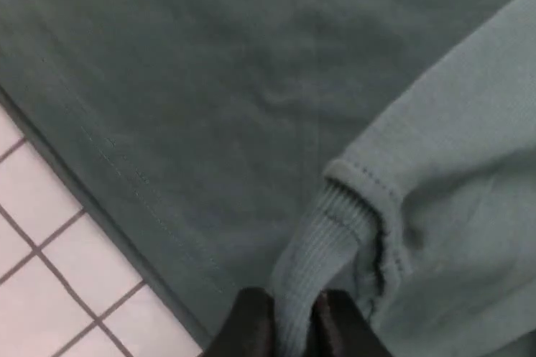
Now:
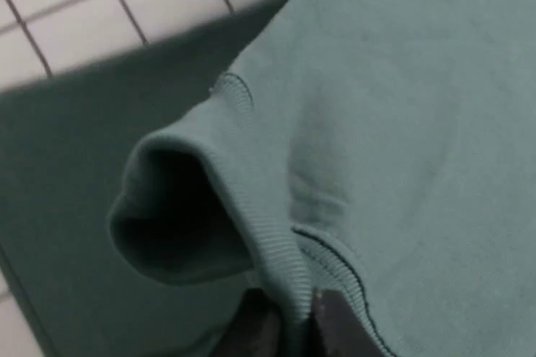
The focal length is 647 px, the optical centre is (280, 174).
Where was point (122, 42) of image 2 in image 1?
out of view
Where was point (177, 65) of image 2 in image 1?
out of view
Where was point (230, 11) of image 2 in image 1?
out of view
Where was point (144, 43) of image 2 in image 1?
out of view
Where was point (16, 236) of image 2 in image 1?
out of view
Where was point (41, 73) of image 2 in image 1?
out of view
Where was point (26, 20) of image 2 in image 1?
out of view
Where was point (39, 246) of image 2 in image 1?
out of view
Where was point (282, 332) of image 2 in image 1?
on the gripper
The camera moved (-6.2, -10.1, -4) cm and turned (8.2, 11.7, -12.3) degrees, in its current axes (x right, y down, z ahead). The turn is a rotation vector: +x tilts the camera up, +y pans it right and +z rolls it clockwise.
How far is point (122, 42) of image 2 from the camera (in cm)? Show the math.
In image 1: out of view, so can't triangulate
Depth by eye ≈ 31.0 cm
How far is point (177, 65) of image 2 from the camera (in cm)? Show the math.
In image 1: out of view, so can't triangulate
Depth by eye ≈ 31.3 cm
